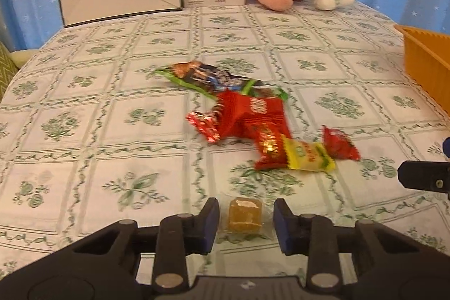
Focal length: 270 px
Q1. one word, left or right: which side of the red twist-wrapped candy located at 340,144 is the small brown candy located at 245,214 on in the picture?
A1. left

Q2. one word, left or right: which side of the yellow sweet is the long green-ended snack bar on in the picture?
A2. left

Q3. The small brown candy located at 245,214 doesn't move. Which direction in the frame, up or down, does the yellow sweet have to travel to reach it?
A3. down

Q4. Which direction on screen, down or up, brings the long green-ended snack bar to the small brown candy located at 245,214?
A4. down

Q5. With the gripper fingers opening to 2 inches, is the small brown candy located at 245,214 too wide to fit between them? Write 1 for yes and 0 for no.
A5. 0

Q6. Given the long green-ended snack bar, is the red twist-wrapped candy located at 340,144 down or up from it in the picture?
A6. down

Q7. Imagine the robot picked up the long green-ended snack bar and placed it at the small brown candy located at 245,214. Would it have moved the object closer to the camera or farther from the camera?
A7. closer

